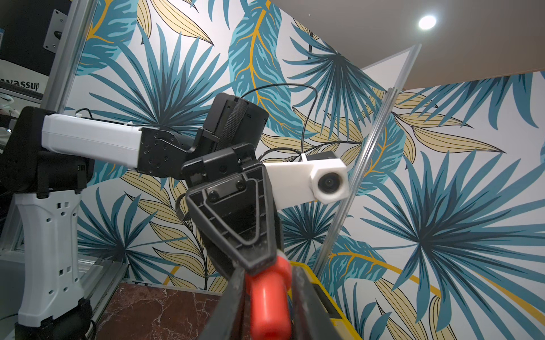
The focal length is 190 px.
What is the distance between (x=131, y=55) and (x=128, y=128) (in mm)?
425

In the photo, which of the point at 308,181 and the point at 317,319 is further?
the point at 308,181

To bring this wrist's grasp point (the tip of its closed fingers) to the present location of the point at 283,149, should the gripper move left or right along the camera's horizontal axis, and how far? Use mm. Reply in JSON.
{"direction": "right", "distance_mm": 59}

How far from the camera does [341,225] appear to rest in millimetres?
837

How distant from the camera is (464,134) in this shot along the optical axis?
544 millimetres

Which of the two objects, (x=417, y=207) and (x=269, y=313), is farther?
(x=417, y=207)

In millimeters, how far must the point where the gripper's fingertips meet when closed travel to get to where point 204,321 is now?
651

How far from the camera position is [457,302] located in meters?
0.458

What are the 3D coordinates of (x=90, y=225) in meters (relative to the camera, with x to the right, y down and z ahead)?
(-0.560, 0.174, 0.604)

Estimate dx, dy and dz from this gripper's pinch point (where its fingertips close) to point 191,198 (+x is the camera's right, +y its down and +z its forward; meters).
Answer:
(-0.058, -0.029, 0.048)

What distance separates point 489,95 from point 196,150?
2.517 feet

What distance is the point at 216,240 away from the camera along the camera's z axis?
11.6 centimetres

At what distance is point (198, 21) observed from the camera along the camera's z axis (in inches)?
22.18

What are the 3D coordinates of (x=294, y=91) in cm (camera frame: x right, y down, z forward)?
(9.4, -25.1, 67.9)

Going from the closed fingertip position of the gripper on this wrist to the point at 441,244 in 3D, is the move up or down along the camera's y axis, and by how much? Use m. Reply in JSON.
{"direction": "down", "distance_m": 0.146}

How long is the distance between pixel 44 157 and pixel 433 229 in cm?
86.6

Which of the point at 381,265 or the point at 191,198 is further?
the point at 381,265

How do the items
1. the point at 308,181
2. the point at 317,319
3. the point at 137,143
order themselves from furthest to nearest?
the point at 137,143, the point at 308,181, the point at 317,319

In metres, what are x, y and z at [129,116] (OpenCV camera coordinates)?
(-0.415, -0.140, 0.570)

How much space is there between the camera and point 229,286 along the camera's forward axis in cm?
7.9

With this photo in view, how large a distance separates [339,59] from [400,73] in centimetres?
42.2

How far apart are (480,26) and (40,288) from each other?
83.51 inches

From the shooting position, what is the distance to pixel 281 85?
2.132 feet

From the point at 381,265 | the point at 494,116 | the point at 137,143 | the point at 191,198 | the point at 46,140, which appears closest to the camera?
the point at 191,198

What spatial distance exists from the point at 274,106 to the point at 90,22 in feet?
1.771

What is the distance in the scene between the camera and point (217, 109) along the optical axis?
0.771ft

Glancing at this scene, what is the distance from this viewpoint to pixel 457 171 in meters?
0.533
